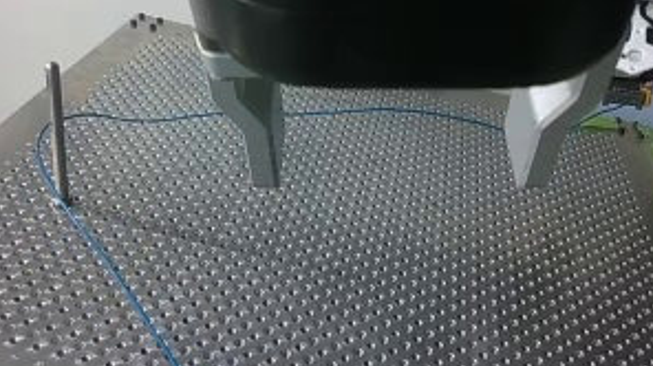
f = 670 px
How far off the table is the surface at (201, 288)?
Its height is 0.0 centimetres.

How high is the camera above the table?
It's 45.6 centimetres up.

